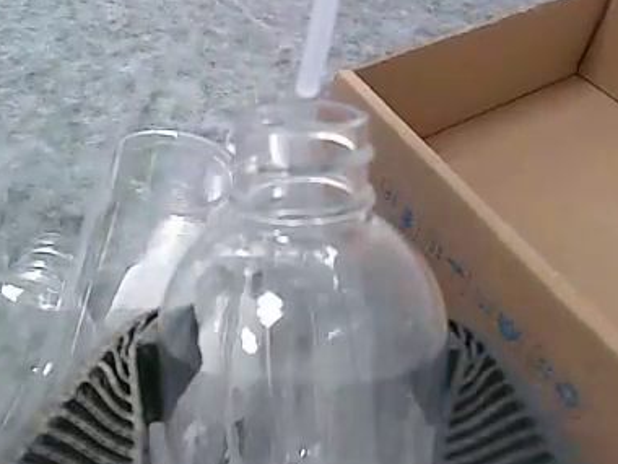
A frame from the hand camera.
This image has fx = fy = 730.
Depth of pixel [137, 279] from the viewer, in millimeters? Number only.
244
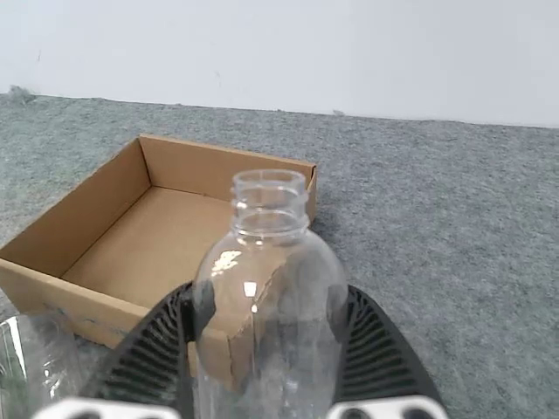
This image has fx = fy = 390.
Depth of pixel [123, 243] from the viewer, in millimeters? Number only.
301
